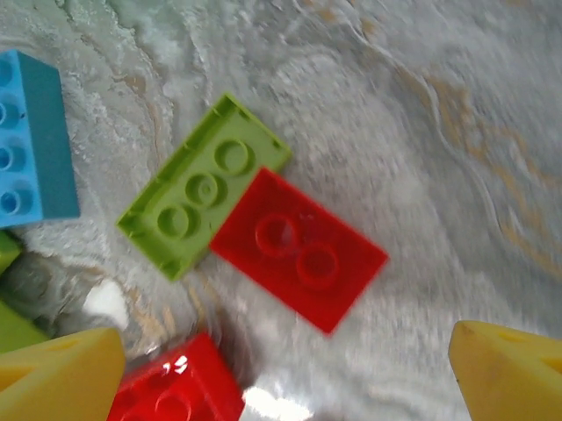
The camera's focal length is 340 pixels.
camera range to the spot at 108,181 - 0.14 metres
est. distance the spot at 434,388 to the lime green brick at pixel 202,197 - 0.11 metres
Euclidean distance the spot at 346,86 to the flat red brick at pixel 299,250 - 0.06 metres
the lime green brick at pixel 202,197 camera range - 0.13 metres
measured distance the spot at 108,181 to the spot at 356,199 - 0.10 metres
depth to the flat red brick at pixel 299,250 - 0.11 metres
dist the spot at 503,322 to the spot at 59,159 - 0.18 metres
